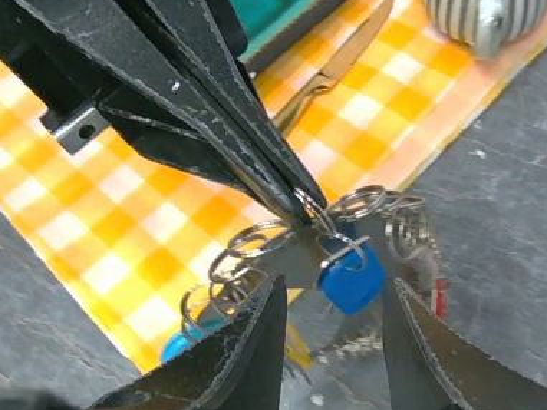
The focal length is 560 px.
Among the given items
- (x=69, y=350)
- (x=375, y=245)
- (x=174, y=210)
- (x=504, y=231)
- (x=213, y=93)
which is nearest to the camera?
(x=213, y=93)

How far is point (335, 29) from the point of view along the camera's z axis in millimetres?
463

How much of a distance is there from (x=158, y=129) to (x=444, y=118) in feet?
0.86

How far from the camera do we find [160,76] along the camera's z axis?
0.16m

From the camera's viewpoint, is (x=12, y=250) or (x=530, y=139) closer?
(x=530, y=139)

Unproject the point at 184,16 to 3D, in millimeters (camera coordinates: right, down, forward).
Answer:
(-24, -51, 156)

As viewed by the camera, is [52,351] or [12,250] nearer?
[52,351]

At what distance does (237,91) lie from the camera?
159 mm

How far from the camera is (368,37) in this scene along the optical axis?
45.2 cm

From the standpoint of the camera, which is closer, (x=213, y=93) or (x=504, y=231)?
(x=213, y=93)

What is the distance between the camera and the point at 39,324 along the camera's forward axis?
0.39 metres

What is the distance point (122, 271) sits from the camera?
1.287ft

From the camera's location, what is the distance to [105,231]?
0.41m

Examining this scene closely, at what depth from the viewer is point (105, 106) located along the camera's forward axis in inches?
7.56

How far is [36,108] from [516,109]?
0.38 m

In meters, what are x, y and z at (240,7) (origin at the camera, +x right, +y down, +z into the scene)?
(-0.027, -0.168, 0.486)

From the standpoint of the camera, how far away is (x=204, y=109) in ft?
0.52

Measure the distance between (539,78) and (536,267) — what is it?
15.7cm

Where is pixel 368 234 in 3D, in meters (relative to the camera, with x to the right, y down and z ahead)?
(0.032, 0.010, 0.184)

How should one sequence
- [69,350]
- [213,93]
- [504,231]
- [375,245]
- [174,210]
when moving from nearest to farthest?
[213,93]
[375,245]
[504,231]
[69,350]
[174,210]

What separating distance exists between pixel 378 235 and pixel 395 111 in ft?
0.81

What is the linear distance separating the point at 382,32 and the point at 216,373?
41.6cm

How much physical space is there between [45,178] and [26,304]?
9.8 cm
